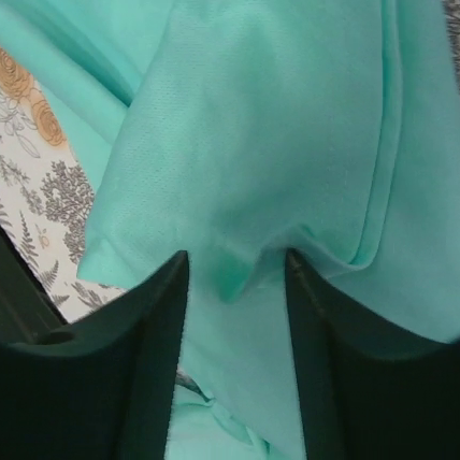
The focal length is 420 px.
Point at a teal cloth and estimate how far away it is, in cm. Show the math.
Location: (255, 99)
Opposite edges: (95, 204), (438, 4)
Size in the image = √((438 - 95)² + (204 - 4)²) = 397 px
Real size ≈ 14.7 cm
Distance = focal length · real size / size in the image = 420 · 14.7 / 397 = 15.6 cm
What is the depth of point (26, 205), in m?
0.288
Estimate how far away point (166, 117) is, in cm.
16.4
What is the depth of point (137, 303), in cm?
9.5
